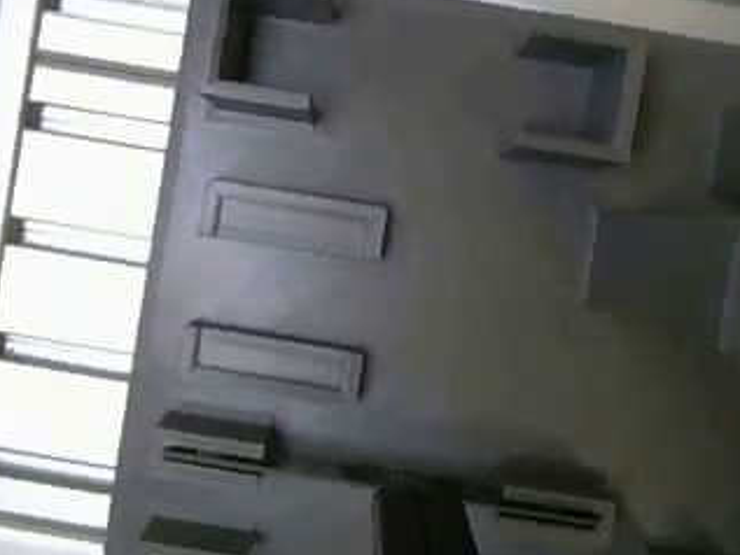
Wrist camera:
The surface at (500, 229): less than 20 inches from camera? Yes or no?
Answer: yes
The surface at (393, 413): less than 30 inches from camera? Yes or no?
Answer: yes
The surface at (288, 173): less than 7 inches from camera? Yes or no?
Answer: no
The surface at (666, 24): less than 5.5 inches from camera? Yes or no?
Answer: no
